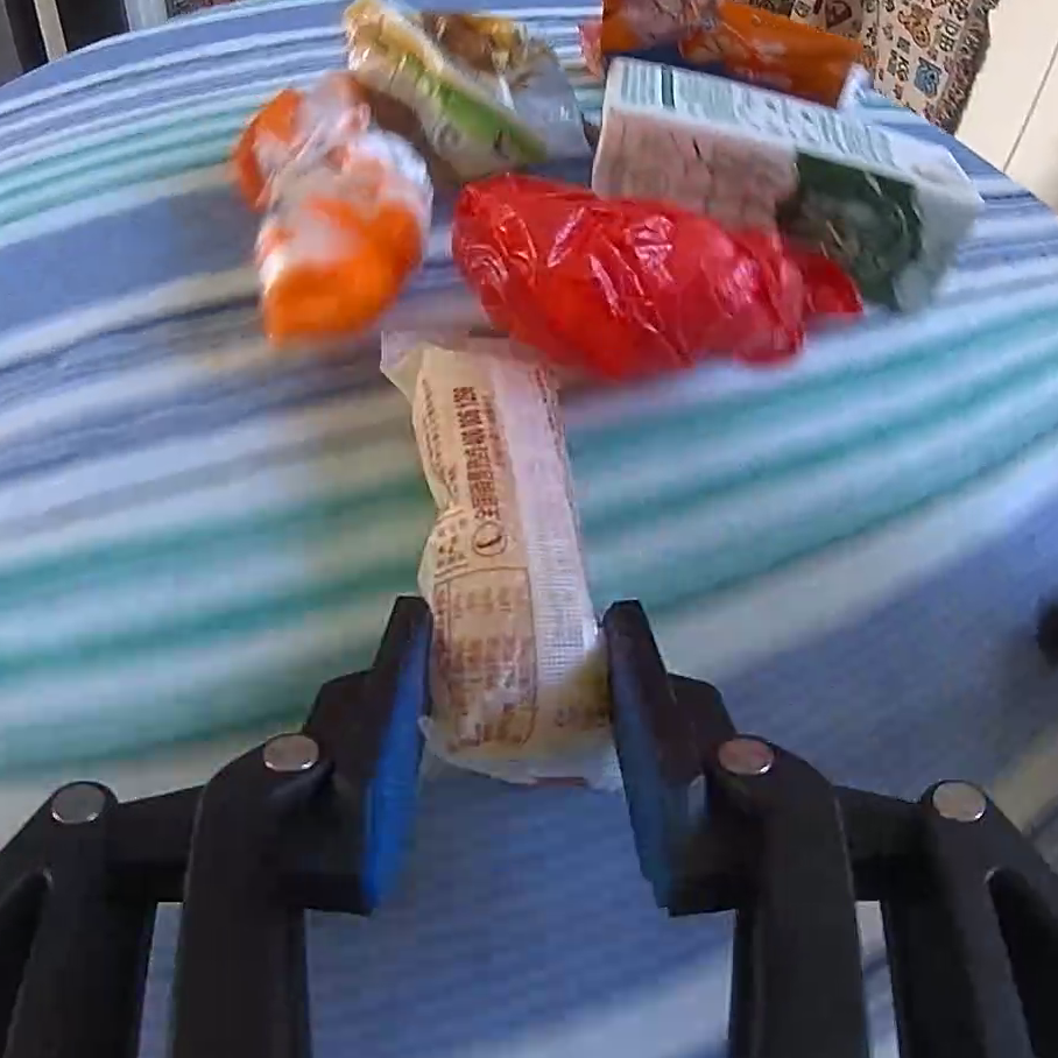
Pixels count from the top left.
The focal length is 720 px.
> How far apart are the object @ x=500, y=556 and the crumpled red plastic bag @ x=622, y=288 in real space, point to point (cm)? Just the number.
5.4
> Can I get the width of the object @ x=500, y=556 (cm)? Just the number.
2.9
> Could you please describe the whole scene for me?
A black two-fingered gripper with blue inner pads is positioned around a pale wrapped packet with brownish printing. The packet lies on a surface covered in blue, white and green striped fabric. Behind it are several other packaged items, including a shiny red one, an orange and white one, and a white and green box-shaped one.
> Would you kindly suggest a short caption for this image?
A robotic gripper closes in on a small wrapped packet on a striped cloth.
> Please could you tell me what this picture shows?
It shows black gripper jaws on either side of a pale printed packet, with a group of colourful packages further back on a striped covering.
